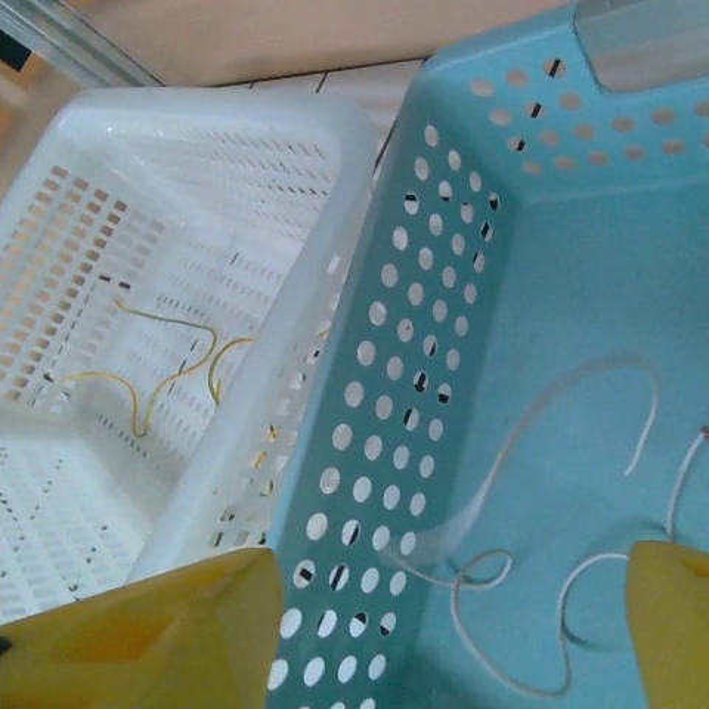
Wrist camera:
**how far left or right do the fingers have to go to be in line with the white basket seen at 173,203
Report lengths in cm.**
Left: 20.4 centimeters.

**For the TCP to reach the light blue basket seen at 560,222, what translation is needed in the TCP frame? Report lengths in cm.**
Right: 5.2 centimeters / up: 1.2 centimeters / forward: 18.8 centimeters.

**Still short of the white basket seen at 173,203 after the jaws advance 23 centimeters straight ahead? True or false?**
True.

